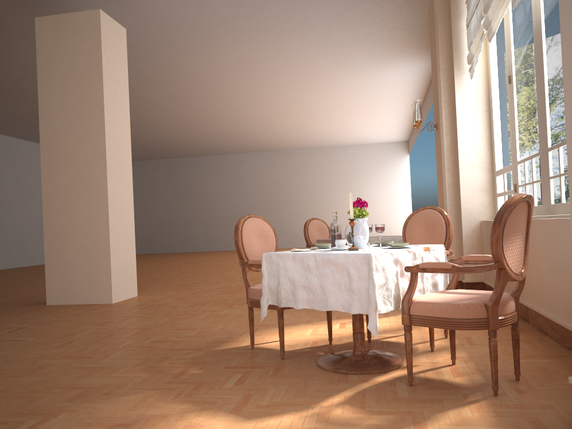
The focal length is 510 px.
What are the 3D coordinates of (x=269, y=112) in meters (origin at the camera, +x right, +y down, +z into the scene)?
(-0.46, -2.79, 13.98)

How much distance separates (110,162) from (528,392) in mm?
5367

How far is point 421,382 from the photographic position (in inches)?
101

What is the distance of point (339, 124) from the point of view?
1609 centimetres

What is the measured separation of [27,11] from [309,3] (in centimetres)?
394

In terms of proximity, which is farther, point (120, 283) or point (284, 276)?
point (120, 283)

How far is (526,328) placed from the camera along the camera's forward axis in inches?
147

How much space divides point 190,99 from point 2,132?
21.7ft

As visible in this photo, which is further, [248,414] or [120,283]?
[120,283]

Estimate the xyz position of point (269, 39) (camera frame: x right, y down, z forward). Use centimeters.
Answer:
(-27, -294, 858)

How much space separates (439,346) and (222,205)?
18.3 meters

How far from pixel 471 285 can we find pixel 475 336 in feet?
6.87

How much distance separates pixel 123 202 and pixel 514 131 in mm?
4653

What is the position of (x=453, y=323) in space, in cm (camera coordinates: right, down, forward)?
(78, 51, 236)

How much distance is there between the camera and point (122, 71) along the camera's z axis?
676cm

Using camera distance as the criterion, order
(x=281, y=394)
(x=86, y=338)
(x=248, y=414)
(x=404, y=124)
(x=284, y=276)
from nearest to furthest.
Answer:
(x=248, y=414)
(x=281, y=394)
(x=284, y=276)
(x=86, y=338)
(x=404, y=124)

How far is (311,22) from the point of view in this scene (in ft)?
26.1

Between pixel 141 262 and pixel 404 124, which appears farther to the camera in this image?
pixel 404 124

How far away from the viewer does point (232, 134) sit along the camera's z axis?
16.9 metres

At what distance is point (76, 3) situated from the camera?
6944mm

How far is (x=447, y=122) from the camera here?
5.75 metres

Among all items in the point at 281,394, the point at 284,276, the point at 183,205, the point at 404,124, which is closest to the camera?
the point at 281,394

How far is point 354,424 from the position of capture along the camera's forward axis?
6.81 ft
